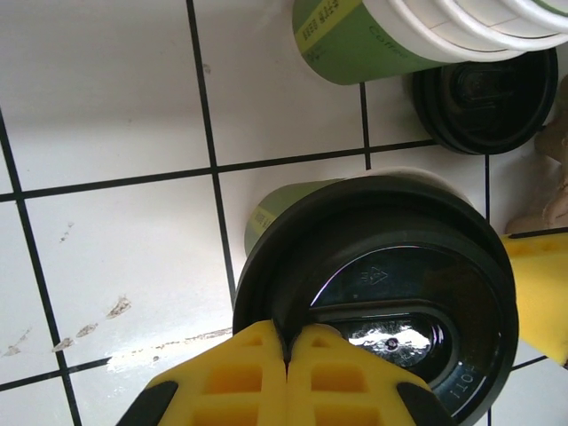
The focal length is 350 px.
**how much further back is the point at x=506, y=105 compared to the point at x=100, y=263
Give it in centimetres. No need to be exact. Write numbers in words.**
Four centimetres.

**How far is the point at x=389, y=30 from the point at x=28, y=205 (centimetres)? No need to be exact. Write numbers in words.**
Nineteen centimetres.

**Is the camera more than 6.6 centimetres away from the point at x=342, y=51? (Y/N)**
Y.

**Give the depth of the point at x=524, y=390 relative to the camera. Give it in centimetres. No need to be exact. Write numbers in words.**
Thirty-one centimetres.

**Identify whichever of the point at x=389, y=30 and the point at x=29, y=350 lies farther from the camera.**
The point at x=29, y=350.

**how far is the point at x=342, y=51 from the point at x=29, y=350 in real life
Give it in centimetres. No need to be exact. Write numbers in words.**
Twenty-two centimetres.

**So how far away from us is the point at x=28, y=205 in this picture (centimetres)? No need to be exact. Write numbers in words.**
Eighteen centimetres.

